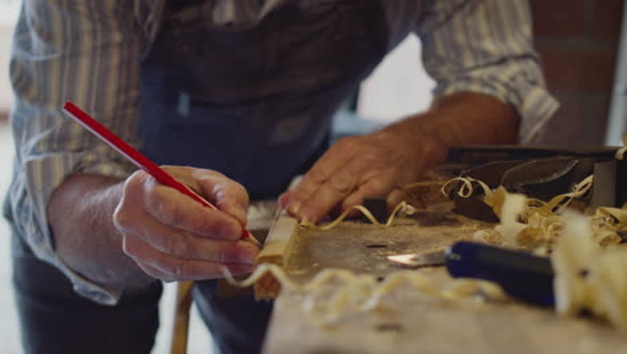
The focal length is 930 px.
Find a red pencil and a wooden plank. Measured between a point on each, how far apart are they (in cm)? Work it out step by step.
Red pencil: pixel (138, 158), depth ≈ 73.8 cm
Wooden plank: pixel (276, 254), depth ≈ 70.5 cm
Difference in the image plane ≈ 13.3 cm
Depth difference = 73.8 - 70.5 = 3.3 cm
Distance = √(difference in the image plane² + depth difference²) = √(13.3² + 3.3²) = 13.7 cm
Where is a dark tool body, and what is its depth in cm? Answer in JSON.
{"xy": [493, 268], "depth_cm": 63.3}
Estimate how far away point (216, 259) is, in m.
0.76
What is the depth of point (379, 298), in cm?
62.9
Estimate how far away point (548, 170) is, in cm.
83.1
